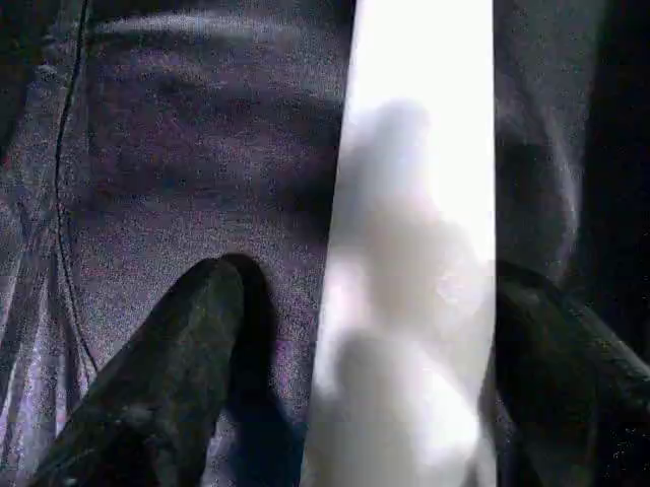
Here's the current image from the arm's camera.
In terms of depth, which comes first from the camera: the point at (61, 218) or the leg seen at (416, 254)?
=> the leg seen at (416, 254)
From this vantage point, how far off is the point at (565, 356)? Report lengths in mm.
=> 68 mm
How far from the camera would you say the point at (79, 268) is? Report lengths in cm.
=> 11.0 cm
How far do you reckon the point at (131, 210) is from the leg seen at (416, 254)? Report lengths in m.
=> 0.079 m
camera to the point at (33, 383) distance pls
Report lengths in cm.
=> 10.5 cm
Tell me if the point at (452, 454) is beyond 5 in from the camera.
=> no
